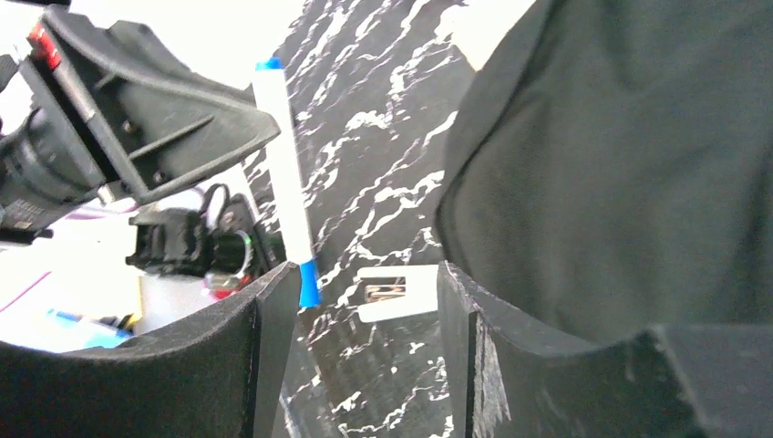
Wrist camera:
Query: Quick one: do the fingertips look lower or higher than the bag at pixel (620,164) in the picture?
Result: Lower.
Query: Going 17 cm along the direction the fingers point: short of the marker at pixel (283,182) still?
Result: Nope.
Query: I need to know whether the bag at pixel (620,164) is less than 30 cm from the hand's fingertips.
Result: Yep.
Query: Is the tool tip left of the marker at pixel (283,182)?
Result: Nope.
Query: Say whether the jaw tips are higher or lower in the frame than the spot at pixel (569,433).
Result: Higher.
